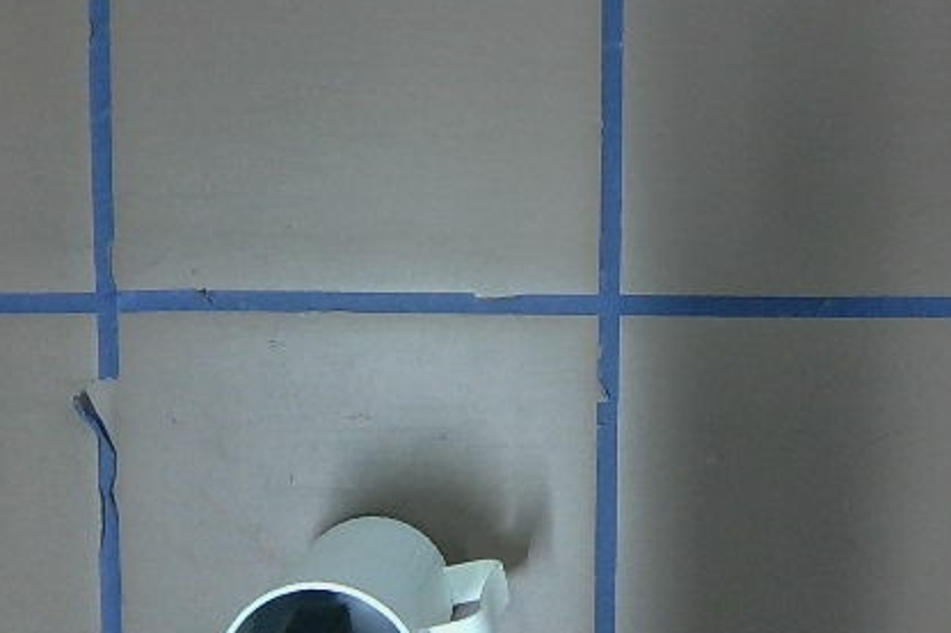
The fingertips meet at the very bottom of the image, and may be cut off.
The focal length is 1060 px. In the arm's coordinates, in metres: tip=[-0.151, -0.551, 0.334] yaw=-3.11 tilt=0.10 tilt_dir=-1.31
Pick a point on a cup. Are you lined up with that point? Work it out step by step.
Cup: pixel (373, 565)
Going straight down, the gripper lands at: (633, 357)
Error right in the image: about -0.112 m
Error up in the image: about -0.079 m
Image right, in the arm's axes = (cos(yaw), sin(yaw)) = (cos(-3.11), sin(-3.11)) = (-1.000, -0.032)
Image up, in the arm's axes = (-sin(yaw), cos(yaw)) = (0.032, -1.000)
Move = error right * image right + error up * image up = -0.112 * (-1.000, -0.032) + (-0.079) * (0.032, -1.000) = (0.109, 0.083) m
Goal = tip + move = (-0.151, -0.551) + (0.109, 0.083) = (-0.042, -0.468) m
Length of the move = sqrt(0.109^2 + 0.083^2) = 0.137 m
Lined up (within 0.02 m)? 0.137 >= 0.02, so no
